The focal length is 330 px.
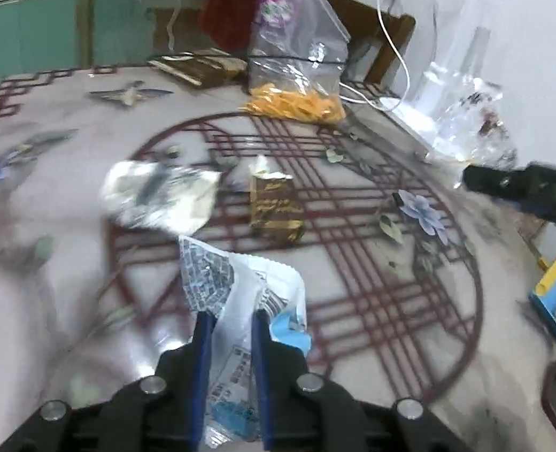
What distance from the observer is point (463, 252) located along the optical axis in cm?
38.2

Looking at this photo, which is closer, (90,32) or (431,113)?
(431,113)

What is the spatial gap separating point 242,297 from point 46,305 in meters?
0.163

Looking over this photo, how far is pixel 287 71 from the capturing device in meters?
0.453

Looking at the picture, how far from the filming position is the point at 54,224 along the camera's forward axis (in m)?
0.247

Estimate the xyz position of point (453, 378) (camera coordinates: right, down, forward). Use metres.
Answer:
(0.167, 0.136, 0.249)

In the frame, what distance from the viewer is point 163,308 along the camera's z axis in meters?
0.228

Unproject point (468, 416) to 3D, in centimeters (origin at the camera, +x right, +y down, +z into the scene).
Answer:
(18.0, 16.7, 22.5)

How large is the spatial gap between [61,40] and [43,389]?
2492 mm

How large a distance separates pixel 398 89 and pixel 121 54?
89.4 centimetres

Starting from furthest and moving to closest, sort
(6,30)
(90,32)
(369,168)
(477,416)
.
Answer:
(6,30) > (90,32) > (369,168) > (477,416)

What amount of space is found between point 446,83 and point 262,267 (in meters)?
0.647

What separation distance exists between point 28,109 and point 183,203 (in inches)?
13.20

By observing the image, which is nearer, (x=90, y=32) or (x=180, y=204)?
(x=180, y=204)

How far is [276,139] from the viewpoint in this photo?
0.435 meters

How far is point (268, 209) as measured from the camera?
0.298m

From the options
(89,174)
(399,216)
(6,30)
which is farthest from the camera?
(6,30)

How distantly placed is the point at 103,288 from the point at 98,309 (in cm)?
1.9

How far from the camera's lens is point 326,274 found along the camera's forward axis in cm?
29.5

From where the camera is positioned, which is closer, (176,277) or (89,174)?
(176,277)

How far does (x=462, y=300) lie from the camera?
0.322 meters

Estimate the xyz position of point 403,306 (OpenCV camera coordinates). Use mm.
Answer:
(122, 75, 293)

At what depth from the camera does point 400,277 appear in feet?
1.040
